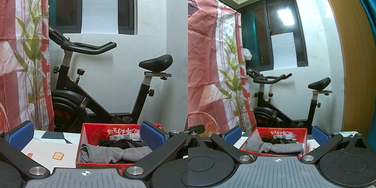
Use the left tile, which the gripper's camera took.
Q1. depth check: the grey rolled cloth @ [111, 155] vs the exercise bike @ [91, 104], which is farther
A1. exercise bike

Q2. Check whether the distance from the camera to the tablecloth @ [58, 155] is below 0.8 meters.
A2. yes

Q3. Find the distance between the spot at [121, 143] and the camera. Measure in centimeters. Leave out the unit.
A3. 55.0

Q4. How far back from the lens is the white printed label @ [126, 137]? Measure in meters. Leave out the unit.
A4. 0.611

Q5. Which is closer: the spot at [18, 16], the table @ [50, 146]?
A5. spot at [18, 16]

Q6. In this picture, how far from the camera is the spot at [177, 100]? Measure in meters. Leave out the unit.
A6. 1.067

